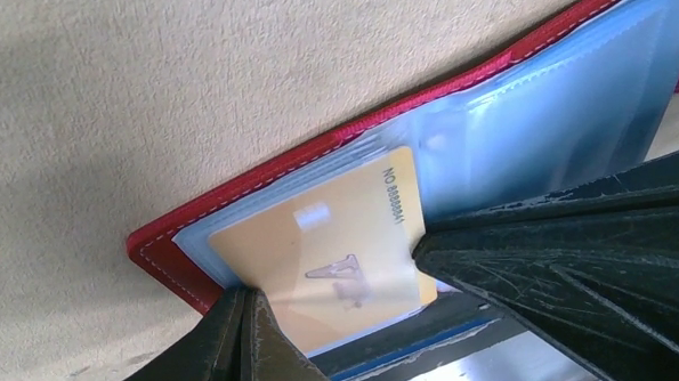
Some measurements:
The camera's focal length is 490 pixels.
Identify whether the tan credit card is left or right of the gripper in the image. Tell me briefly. Should be right.
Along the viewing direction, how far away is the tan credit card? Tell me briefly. I'd say 14 cm.
